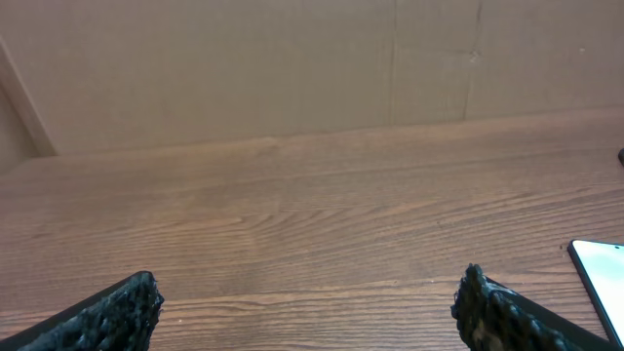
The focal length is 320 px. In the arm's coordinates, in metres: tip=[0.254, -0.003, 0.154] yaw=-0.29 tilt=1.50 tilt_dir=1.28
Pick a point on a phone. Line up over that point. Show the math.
Phone: pixel (597, 256)
Where the gripper would land: below the image
Error right in the image ≈ 0.255 m
Error up in the image ≈ 0.147 m
Image right, in the arm's axes = (cos(yaw), sin(yaw)) = (cos(-0.29), sin(-0.29)) = (0.958, -0.286)
Image up, in the arm's axes = (-sin(yaw), cos(yaw)) = (0.286, 0.958)
Move = error right · image right + error up · image up = 0.255 · (0.958, -0.286) + 0.147 · (0.286, 0.958) = (0.286, 0.068) m
New position = tip + move = (0.254, -0.003) + (0.286, 0.068) = (0.540, 0.065) m
Length of the move = √(0.286² + 0.068²) = 0.294 m
Already lined up (within 0.02 m)? 0.294 ≥ 0.02, so no
